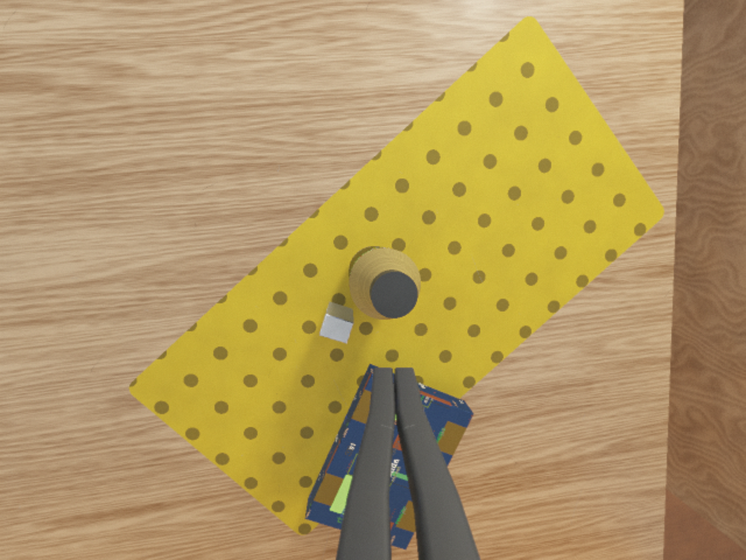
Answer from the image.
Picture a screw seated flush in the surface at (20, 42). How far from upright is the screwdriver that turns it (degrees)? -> 0
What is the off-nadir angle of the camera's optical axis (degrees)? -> 9
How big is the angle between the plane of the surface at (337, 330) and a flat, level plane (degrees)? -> 0
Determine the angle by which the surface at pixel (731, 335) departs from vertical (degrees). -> 0
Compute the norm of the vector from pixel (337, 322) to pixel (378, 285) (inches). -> 4
